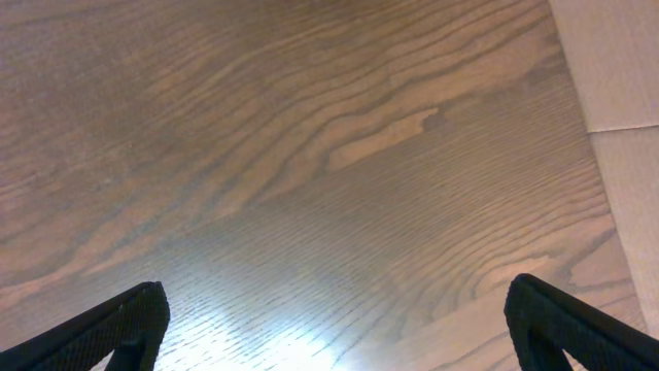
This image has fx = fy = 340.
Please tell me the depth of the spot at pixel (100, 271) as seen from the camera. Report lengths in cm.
That's 27.5 cm.

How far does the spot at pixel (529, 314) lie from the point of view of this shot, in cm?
Depth: 8.3 cm.

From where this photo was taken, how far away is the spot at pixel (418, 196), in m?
Somewhere near 0.322 m.

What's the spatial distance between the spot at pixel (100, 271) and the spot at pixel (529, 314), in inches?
Best guess: 12.2 in.

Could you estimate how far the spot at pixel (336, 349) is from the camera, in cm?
Around 31.6 cm.

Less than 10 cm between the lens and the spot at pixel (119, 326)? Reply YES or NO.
YES

